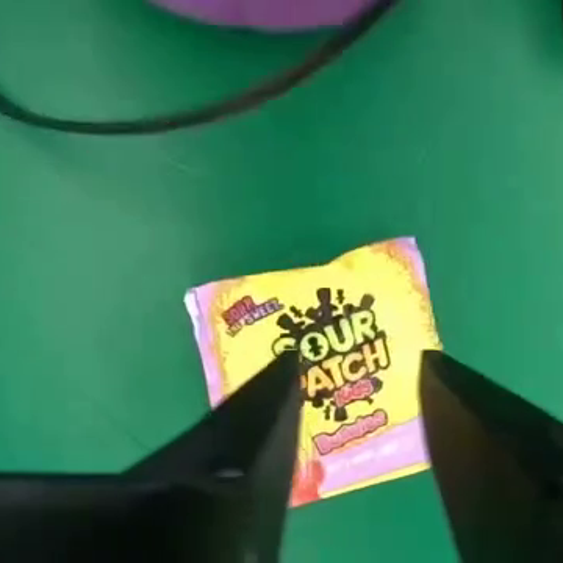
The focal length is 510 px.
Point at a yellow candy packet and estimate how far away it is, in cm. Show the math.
Location: (316, 352)
Edges: (300, 268), (353, 491)
Apparent size = sqrt((353 - 300)**2 + (491 - 268)**2) = 229 px
Actual size ~ 7.5 cm
Depth = focal length * actual size / apparent size = 510 * 7.5 / 229 = 16.7 cm
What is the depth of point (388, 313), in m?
0.166
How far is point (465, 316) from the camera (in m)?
0.176
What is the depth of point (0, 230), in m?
0.161
